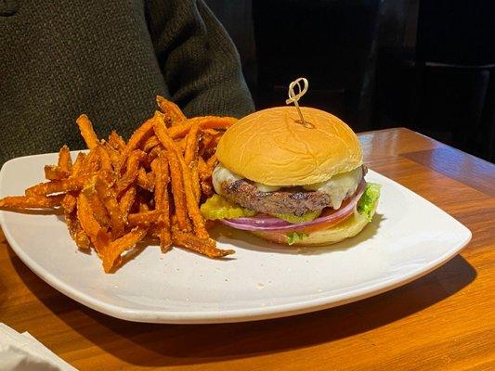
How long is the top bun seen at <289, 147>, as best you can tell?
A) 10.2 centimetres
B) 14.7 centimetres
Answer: A
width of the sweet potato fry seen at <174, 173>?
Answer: 0.8 centimetres
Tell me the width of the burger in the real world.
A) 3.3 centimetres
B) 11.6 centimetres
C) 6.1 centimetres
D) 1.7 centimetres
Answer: B
